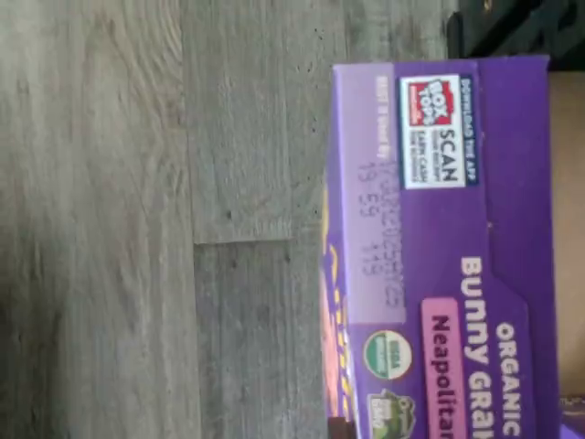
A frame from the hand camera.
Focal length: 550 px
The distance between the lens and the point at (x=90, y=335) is forty-six centimetres.
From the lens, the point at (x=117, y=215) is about forty-seven centimetres away.
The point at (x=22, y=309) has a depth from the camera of forty-six centimetres.
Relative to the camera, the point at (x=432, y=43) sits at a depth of forty-eight centimetres.
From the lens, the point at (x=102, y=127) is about forty-seven centimetres away.
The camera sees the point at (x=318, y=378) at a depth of forty-seven centimetres.
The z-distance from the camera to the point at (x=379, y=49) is forty-eight centimetres.
